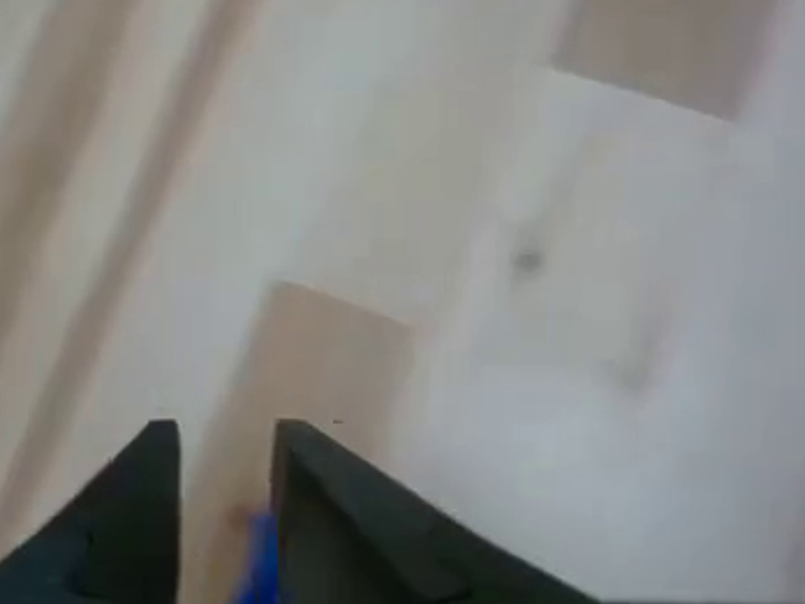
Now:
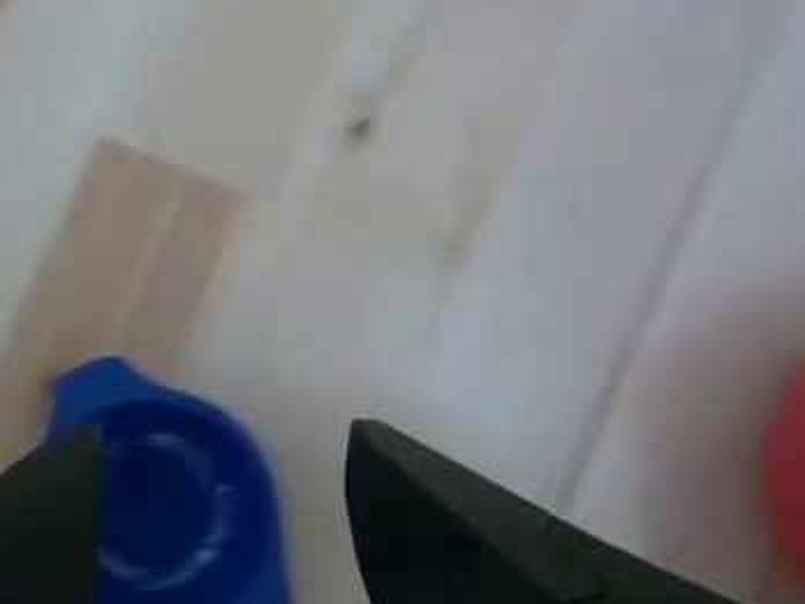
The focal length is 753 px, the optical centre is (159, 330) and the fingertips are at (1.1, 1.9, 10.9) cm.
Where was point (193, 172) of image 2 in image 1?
[362, 308]
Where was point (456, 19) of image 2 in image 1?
[615, 155]
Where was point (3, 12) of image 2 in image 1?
[179, 166]
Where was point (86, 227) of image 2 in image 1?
[265, 364]
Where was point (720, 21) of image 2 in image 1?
out of view
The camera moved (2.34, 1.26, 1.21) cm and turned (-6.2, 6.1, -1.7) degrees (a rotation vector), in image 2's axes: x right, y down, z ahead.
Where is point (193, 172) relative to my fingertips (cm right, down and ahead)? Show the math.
In image 1: (362, 308)
Lens distortion: small
With the camera's turn undone = (362, 308) rotated by (6.2, -6.1, 1.7) degrees = (281, 232)
Parallax in x = 281 - 193 = 88 px
Pixels from centre = 281 - 159 = 122 px
Depth = (focal length × move right - pixels from centre × move ahead) / parallax = (753 × 2.34 - 122 × 1.21) / 88 = (1762.02 - 147.62) / 88 = 1614.4 / 88 = 18.3 cm
Right of the camera = (x - centre x) × depth / focal length = (193 - 159) × 18.3 / 753 = 0.8 cm
Down from the camera = (y - centre y) × depth / focal length = (172 - 330) × 18.3 / 753 = -3.8 cm
Offset = (right, down, depth) - fingertips = (0.8, -3.8, 18.3) - (1.1, 1.9, 10.9) = (-0.3, -5.7, 7.4) cm
If I closed now, would that point be between the fingertips? no
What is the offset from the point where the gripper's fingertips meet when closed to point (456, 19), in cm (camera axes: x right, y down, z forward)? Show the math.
In image 1: (615, 155)
Lens distortion: small
With the camera's turn undone = (615, 155) rotated by (6.2, -6.1, 1.7) degrees = (529, 92)
Parallax in x = 529 - 456 = 73 px
Pixels from centre = 529 - 159 = 370 px
Depth = (focal length × move right - pixels from centre × move ahead) / parallax = (753 × 2.34 - 370 × 1.21) / 73 = (1762.02 - 447.7) / 73 = 1314.32 / 73 = 18.0 cm
Right of the camera = (x - centre x) × depth / focal length = (456 - 159) × 18.0 / 753 = 7.1 cm
Down from the camera = (y - centre y) × depth / focal length = (19 - 330) × 18.0 / 753 = -7.4 cm
Offset = (right, down, depth) - fingertips = (7.1, -7.4, 18.0) - (1.1, 1.9, 10.9) = (6.0, -9.3, 7.1) cm
If I closed now, would that point be between the fingertips? no
